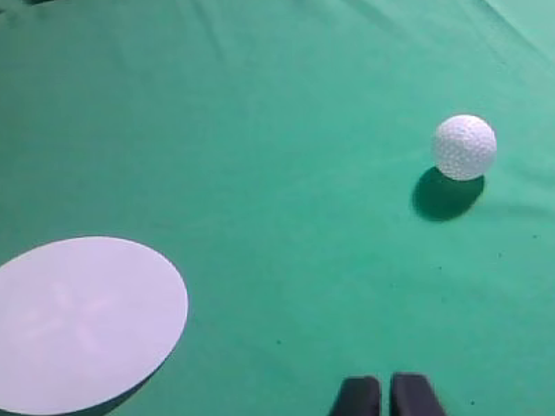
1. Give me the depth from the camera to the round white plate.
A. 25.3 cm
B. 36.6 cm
B
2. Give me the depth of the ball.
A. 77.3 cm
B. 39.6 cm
B
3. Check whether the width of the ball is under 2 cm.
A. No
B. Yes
A
